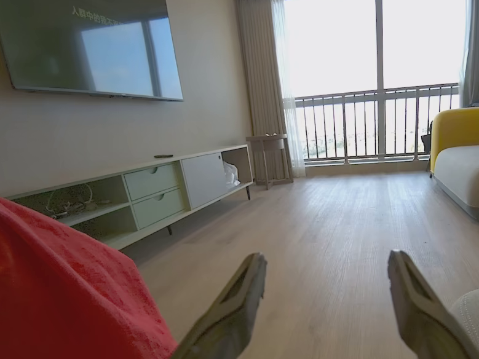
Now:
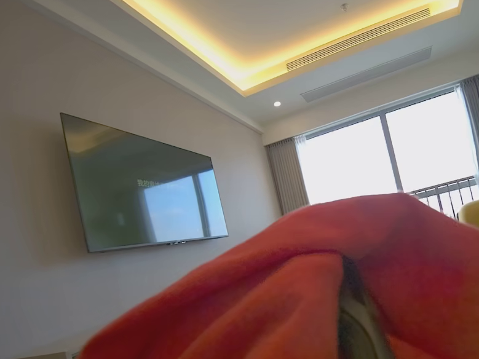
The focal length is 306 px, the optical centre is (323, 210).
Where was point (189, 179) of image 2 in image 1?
[138, 25]
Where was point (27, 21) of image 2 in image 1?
out of view
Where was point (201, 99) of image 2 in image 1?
out of view
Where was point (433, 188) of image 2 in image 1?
[414, 89]
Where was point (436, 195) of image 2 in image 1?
[416, 97]
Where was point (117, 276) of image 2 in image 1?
[55, 123]
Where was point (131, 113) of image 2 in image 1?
out of view
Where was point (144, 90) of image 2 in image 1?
out of view
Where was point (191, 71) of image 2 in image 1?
out of view
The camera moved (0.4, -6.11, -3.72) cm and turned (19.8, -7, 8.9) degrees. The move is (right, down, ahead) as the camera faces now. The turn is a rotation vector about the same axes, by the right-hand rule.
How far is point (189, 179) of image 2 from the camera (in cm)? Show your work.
Match in image 1: (138, 25)
Lens distortion: too large to triangulate
Depth ≈ 235.1 cm
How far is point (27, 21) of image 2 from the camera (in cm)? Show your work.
Match in image 1: out of view, so can't triangulate
Depth ≈ 161.1 cm
